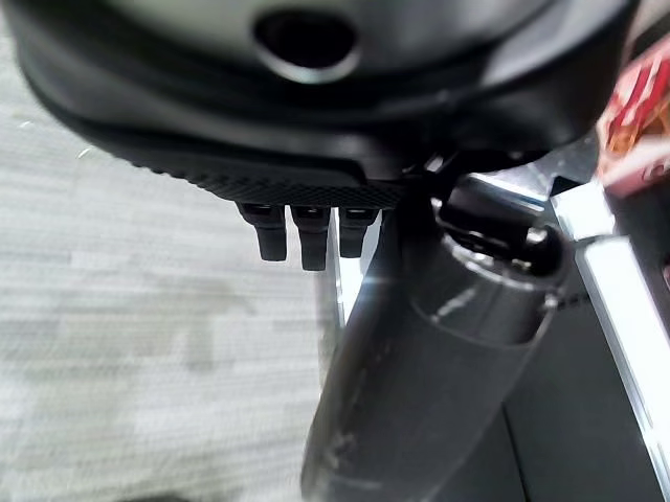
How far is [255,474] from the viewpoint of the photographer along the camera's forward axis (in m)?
0.523

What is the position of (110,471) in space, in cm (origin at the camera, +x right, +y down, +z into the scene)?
(-34.4, 29.8, 45.2)

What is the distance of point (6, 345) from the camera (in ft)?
1.485

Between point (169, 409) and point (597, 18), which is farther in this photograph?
point (169, 409)

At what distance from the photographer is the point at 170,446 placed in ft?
1.612

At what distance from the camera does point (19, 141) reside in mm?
558

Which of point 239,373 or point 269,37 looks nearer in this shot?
point 269,37

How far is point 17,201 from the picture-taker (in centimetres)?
52.5

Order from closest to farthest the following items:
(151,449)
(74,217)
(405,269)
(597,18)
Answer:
1. (597,18)
2. (405,269)
3. (151,449)
4. (74,217)

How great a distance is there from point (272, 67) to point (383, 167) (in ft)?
0.084

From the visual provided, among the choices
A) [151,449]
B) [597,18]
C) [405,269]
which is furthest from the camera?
[151,449]

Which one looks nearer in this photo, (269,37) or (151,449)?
(269,37)

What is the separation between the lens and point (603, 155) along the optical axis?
0.319 m

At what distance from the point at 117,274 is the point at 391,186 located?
2.078ft

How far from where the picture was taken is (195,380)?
0.538m

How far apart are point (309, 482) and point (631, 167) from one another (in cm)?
37.9

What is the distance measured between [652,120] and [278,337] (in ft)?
1.984

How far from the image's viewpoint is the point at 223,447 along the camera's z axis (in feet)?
1.703

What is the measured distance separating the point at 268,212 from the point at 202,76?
7.0cm

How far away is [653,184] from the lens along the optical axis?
0.978ft

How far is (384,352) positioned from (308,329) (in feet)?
1.990

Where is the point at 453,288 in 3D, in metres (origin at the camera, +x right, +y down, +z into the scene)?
(0.019, 0.004, 0.059)

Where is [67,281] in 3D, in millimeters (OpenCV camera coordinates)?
(-461, 29, 515)
